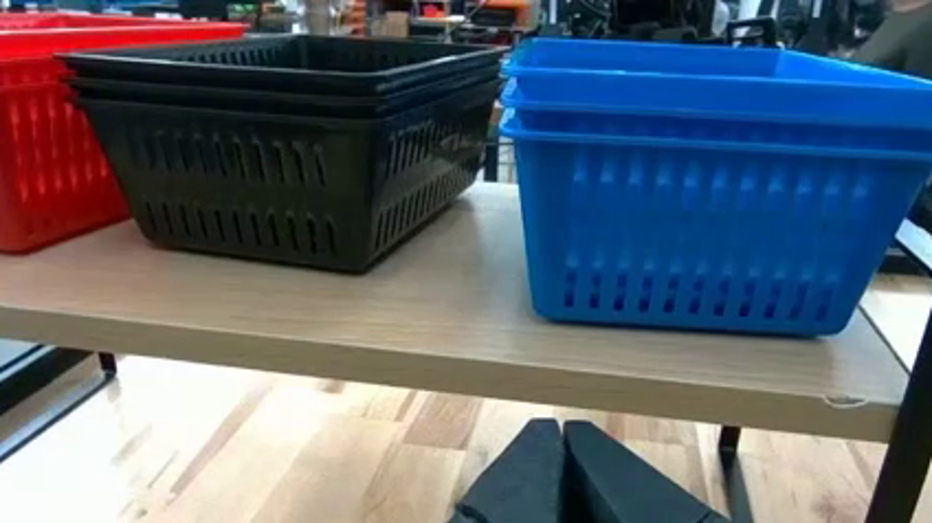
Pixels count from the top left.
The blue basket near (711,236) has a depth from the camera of 7.7 in.
